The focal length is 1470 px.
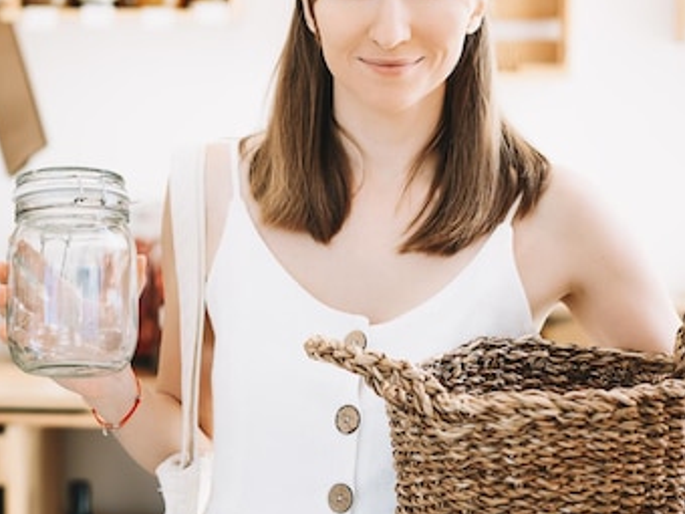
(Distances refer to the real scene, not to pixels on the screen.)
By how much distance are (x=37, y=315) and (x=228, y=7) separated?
1479mm

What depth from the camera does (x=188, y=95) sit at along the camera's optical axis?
3002 millimetres

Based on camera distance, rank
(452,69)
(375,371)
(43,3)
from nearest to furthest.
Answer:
(375,371) → (452,69) → (43,3)

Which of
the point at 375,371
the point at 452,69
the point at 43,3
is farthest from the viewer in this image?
the point at 43,3

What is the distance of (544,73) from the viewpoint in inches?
112

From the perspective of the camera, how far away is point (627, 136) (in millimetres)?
3034

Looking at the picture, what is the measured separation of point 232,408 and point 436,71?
1.21ft

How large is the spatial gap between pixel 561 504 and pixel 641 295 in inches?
13.2

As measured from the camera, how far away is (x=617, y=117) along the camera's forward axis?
3.03 m

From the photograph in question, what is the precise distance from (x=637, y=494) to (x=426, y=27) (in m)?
0.43

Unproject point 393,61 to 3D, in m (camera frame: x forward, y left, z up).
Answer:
(1.26, -0.04, 0.17)

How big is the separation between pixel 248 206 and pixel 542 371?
325mm

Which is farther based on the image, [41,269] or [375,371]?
[41,269]

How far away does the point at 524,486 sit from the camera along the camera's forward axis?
1073mm

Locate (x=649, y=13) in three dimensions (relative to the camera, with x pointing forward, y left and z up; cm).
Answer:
(300, -62, 49)

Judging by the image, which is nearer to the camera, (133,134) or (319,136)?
(319,136)

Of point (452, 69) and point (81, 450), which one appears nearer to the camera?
point (452, 69)

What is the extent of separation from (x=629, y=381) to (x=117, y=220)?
1.59ft

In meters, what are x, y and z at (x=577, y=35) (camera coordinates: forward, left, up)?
(3.01, -0.47, 0.45)

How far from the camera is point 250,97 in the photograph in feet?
9.85

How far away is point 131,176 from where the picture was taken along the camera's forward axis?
3.02 meters

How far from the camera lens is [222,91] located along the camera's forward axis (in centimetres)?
300

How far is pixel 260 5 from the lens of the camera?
297 cm
